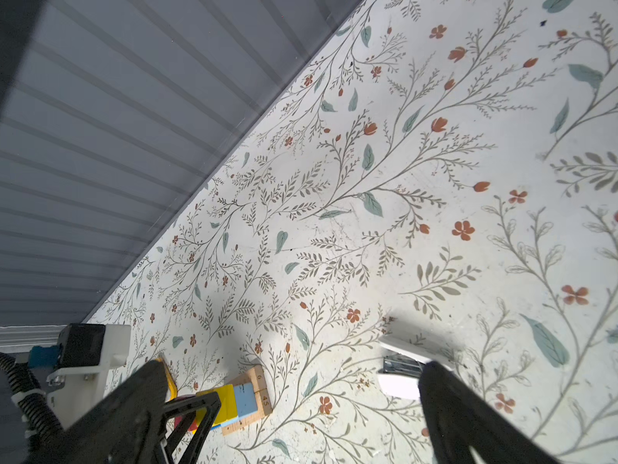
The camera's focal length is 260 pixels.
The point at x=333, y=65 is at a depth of 37.1 centimetres.
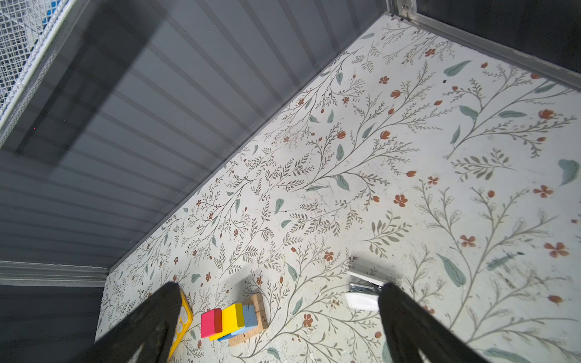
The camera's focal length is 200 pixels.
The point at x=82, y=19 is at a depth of 31.3 centimetres.
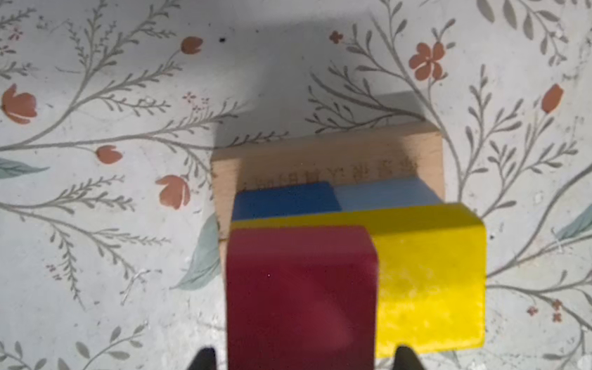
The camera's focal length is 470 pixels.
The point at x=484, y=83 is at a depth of 16.2 centimetres.
